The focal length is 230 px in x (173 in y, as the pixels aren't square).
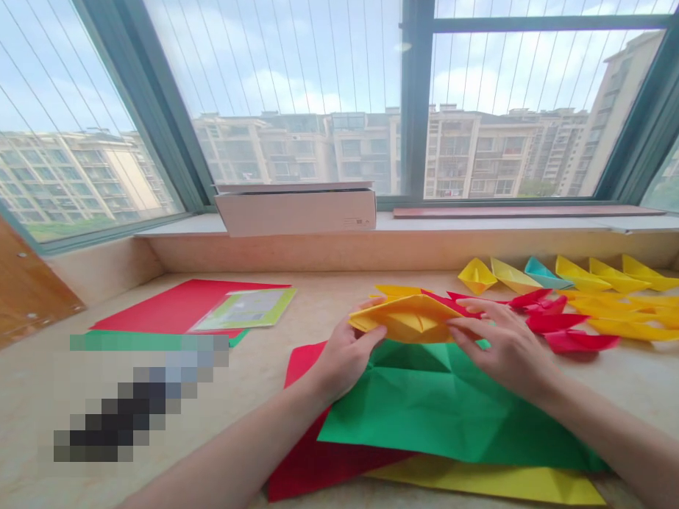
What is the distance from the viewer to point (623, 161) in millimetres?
600

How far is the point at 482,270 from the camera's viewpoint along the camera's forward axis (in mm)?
542

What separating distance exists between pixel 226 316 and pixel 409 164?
29.41 inches

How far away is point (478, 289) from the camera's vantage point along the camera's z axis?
48.6cm

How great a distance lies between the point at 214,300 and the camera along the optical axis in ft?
2.034

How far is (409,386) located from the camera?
285 mm

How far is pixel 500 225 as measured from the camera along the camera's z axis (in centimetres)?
58.8

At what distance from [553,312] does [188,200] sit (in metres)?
1.139

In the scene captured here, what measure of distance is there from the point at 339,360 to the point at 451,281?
0.416 metres

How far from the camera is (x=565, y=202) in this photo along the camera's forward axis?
689 millimetres

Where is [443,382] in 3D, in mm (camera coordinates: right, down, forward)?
(135, 219, 288)

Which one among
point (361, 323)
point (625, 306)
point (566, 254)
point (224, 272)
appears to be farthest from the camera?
point (224, 272)

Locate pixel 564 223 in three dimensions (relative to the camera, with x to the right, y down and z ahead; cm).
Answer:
(64.2, -11.5, 54.6)

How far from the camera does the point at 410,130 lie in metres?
0.668

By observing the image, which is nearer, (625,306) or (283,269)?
(625,306)

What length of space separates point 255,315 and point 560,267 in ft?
2.454

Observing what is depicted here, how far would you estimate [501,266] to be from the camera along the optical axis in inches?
21.03

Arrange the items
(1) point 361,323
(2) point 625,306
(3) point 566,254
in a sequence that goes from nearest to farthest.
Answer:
(1) point 361,323, (2) point 625,306, (3) point 566,254

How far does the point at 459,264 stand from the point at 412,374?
1.428ft

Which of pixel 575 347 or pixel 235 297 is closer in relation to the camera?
pixel 575 347

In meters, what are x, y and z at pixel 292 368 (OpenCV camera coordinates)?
(-0.061, 0.214, 0.360)

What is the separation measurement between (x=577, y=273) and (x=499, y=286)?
7.70 inches

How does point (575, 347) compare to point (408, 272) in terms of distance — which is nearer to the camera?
point (575, 347)
